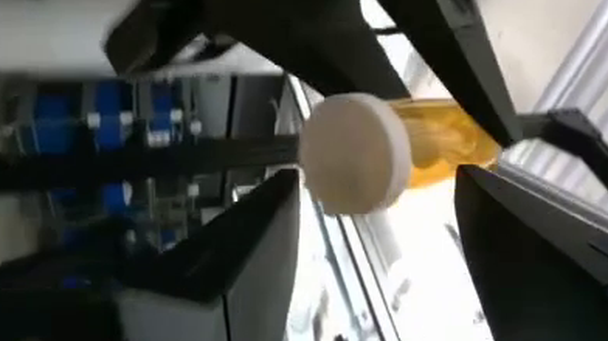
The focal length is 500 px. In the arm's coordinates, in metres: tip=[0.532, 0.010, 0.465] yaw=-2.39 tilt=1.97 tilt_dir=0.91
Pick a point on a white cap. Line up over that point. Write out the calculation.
White cap: at (355, 152)
Spot straight below the gripper: (375, 188)
Error right in the image ≈ 0.005 m (measured in the arm's xy plane; from this camera angle, the point appears left of the landing spot)
Error up in the image ≈ -0.010 m (measured in the arm's xy plane; from this camera angle, the point appears above the landing spot)
Image right, in the arm's axes = (cos(yaw), sin(yaw)) = (cos(-2.39), sin(-2.39)) = (-0.731, -0.683)
Image up, in the arm's axes = (-sin(yaw), cos(yaw)) = (0.683, -0.731)
Move = error right × image right + error up × image up = 0.005 × (-0.731, -0.683) + (-0.010) × (0.683, -0.731) = (-0.010, 0.004) m
Goal = tip + move = (0.532, 0.010) + (-0.010, 0.004) = (0.522, 0.014) m
Distance to move = √((-0.010)² + 0.004²) = 0.011 m
Already lined up (within 0.02 m)? 0.011 < 0.02, so yes
